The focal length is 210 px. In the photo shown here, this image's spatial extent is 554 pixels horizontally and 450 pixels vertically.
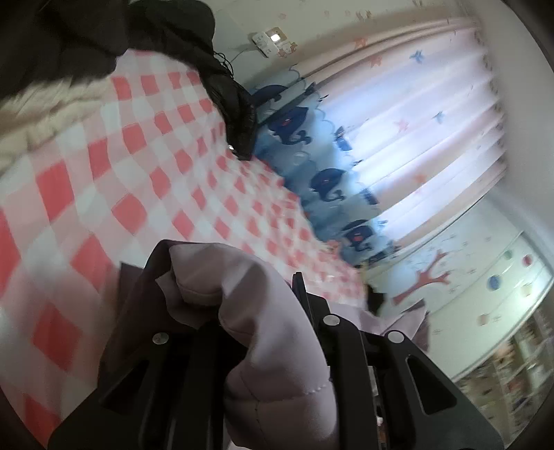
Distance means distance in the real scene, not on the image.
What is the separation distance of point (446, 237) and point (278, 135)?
1.854m

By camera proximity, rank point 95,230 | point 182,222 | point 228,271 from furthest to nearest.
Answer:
point 182,222 > point 95,230 > point 228,271

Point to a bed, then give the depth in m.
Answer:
(145,194), 0.325 m

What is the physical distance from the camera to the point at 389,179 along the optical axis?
46.53 inches

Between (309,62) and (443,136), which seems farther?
(443,136)

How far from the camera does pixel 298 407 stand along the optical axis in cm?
4.4

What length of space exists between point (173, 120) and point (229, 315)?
0.520m

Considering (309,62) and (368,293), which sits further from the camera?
(368,293)

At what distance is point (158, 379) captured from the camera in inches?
1.85

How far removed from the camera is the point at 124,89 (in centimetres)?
25.9

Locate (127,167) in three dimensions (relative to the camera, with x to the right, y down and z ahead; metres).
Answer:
(-0.248, -0.099, 0.289)

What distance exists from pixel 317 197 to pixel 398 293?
1255 mm

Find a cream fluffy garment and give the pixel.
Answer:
(45,114)

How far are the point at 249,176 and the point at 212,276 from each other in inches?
31.78

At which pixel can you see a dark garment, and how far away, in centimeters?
(229, 97), 65.3 centimeters

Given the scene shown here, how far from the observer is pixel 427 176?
1158 millimetres

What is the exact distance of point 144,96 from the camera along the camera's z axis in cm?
32.7

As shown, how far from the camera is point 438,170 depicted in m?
1.131

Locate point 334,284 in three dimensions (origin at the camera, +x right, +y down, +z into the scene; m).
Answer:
(0.335, 0.320, 1.127)

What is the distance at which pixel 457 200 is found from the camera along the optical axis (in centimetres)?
131.2
